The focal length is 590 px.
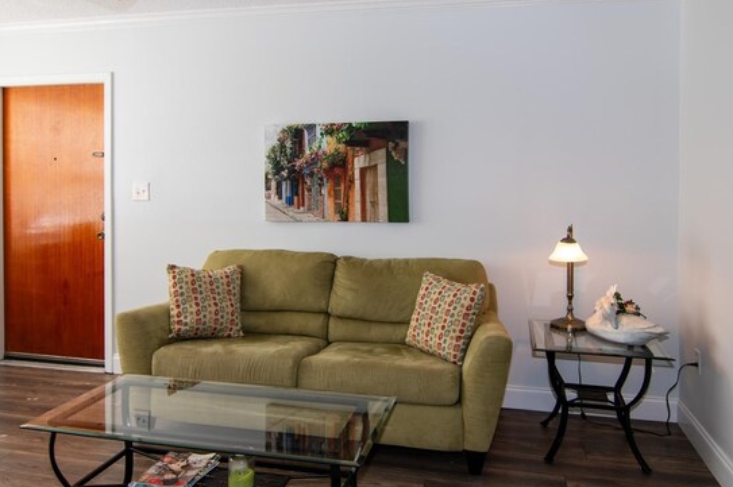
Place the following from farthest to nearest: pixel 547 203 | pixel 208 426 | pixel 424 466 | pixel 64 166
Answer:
pixel 64 166, pixel 547 203, pixel 424 466, pixel 208 426

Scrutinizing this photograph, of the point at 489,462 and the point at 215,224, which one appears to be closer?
the point at 489,462

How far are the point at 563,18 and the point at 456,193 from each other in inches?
46.3

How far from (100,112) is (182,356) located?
212 cm

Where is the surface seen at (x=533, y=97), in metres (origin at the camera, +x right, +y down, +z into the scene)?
(0.98, -0.85, 3.46)

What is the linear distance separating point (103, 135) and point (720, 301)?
12.8 feet

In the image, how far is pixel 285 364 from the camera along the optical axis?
9.39ft

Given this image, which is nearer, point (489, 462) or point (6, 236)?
point (489, 462)

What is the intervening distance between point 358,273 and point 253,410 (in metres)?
1.27

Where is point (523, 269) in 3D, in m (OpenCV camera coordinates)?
(0.93, 0.15, 3.51)

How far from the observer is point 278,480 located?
2.13m

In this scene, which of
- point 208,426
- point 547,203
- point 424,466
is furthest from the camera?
point 547,203

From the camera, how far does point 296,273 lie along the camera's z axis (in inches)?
135

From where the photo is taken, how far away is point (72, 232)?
4.27m

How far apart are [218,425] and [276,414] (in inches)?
8.6

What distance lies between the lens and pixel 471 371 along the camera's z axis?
2.61 metres

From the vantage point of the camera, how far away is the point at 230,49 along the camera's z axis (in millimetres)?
3850

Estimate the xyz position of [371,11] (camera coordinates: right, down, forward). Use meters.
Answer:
(0.03, -1.43, 3.63)

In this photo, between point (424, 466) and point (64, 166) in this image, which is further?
point (64, 166)

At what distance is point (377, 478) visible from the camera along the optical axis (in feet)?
8.53

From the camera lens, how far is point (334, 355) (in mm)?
2912

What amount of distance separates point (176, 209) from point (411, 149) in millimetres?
1649

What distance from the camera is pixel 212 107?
389 centimetres
